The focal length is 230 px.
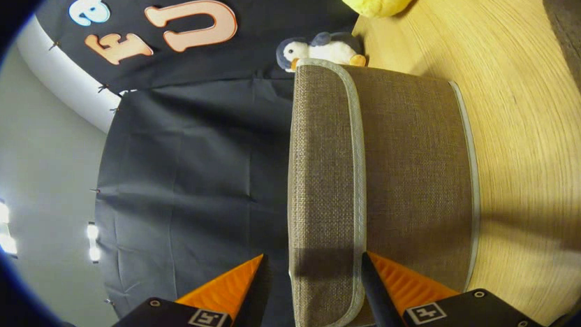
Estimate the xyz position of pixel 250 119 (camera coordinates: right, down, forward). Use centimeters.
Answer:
(-18.3, -22.3, 100.4)

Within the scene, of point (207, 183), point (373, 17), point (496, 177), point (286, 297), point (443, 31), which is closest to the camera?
point (496, 177)

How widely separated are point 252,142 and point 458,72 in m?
0.864

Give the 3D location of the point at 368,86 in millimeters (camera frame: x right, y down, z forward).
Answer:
(67, -77, 182)

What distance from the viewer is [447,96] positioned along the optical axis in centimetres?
19.0

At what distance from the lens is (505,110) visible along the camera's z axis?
13.3 centimetres

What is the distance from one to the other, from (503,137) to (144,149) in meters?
1.283

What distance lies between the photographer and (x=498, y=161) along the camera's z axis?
0.487 feet

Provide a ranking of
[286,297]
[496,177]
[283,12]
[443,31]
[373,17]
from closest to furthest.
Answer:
[496,177]
[443,31]
[373,17]
[283,12]
[286,297]

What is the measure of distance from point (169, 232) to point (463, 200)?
1080 mm

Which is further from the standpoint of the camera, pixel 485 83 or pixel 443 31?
pixel 443 31

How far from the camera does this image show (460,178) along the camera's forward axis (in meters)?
0.171

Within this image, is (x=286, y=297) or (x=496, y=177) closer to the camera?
(x=496, y=177)

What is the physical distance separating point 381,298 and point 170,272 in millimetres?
1112

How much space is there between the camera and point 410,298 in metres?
0.079

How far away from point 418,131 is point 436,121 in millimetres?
28

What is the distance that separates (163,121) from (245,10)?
75.9cm

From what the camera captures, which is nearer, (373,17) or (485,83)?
(485,83)

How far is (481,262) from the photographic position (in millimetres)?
150

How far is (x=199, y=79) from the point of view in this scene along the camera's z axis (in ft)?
3.245

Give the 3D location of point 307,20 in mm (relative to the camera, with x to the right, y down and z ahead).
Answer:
(42, -536, 612)

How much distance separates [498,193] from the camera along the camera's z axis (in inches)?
5.83

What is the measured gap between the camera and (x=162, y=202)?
0.939 m
